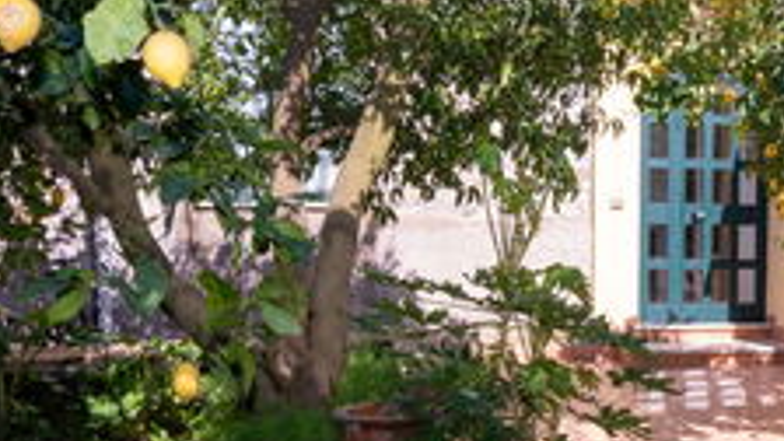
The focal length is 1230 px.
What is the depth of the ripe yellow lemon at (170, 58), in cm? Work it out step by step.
Edge pixels: (166, 29), (167, 87)
Real span ≈ 6.9 cm
Span in pixels = √((167 - 166)² + (87 - 29)²) = 58 px
Distance = focal length · real span / span in pixels = 1230 · 6.9 / 58 = 146.3 cm
